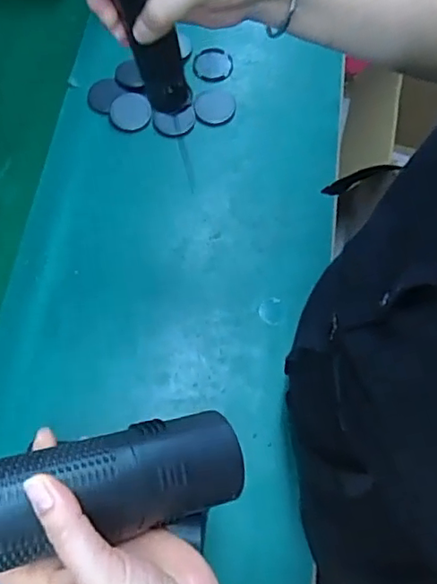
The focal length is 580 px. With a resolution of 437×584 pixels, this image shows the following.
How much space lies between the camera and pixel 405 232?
0.285m

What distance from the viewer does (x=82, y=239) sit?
620mm

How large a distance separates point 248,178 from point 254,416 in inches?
10.64

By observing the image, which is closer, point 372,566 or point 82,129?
point 372,566

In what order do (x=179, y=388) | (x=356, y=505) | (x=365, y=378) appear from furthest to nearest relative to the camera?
(x=179, y=388)
(x=356, y=505)
(x=365, y=378)

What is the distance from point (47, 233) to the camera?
0.610m

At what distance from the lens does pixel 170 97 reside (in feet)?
1.420

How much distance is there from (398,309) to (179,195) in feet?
1.361

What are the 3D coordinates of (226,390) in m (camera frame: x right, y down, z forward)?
(0.006, 0.096, 0.577)

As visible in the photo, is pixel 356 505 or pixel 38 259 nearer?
pixel 356 505

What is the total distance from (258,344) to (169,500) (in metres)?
0.282

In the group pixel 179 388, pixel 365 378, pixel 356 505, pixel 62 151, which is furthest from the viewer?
pixel 62 151

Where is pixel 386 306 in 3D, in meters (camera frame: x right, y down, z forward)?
(0.078, 0.006, 0.280)

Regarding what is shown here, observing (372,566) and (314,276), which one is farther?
(314,276)

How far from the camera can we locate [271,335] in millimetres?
599

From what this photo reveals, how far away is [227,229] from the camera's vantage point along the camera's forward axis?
64.2cm

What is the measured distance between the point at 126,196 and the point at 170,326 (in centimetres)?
15.9

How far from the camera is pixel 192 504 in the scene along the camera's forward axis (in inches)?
13.25

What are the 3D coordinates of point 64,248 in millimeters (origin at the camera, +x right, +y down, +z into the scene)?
(-168, -48, 614)

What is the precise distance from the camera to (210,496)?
13.46 inches

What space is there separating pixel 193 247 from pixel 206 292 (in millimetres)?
56

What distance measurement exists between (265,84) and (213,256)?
0.241 m

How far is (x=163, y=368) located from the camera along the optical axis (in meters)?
0.583
